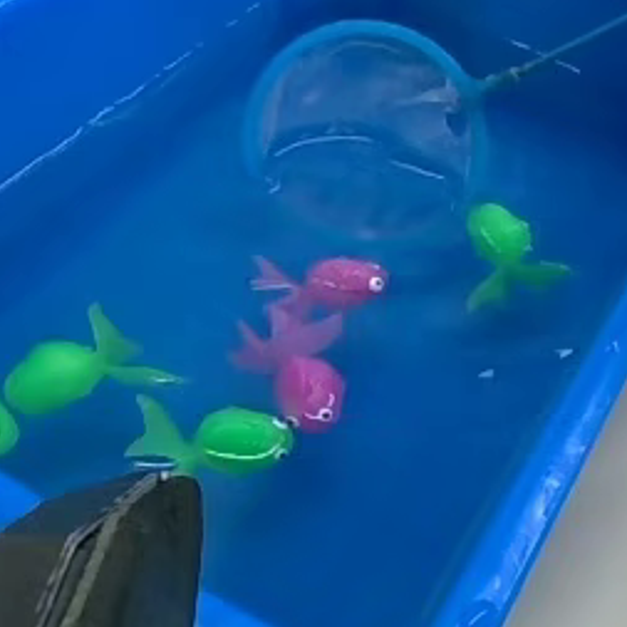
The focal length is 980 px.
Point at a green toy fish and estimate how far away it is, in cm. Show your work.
Position in the image: (501, 236)
Endpoints: (488, 205), (517, 284)
Size in the image = √((517 − 488)² + (284 − 205)²) = 84 px
Real size ≈ 2.4 cm
Distance from the camera = focal length × real size / size in the image = 980 × 2.4 / 84 = 28.0 cm
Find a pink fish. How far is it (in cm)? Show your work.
Position in the image: (340, 286)
Endpoints: (251, 285), (385, 289)
Size in the image = √((385 − 251)² + (289 − 285)²) = 134 px
Real size ≈ 3.5 cm
Distance from the camera = focal length × real size / size in the image = 980 × 3.5 / 134 = 25.6 cm
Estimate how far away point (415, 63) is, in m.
0.296
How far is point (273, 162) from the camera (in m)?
0.291
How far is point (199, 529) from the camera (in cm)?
10.1
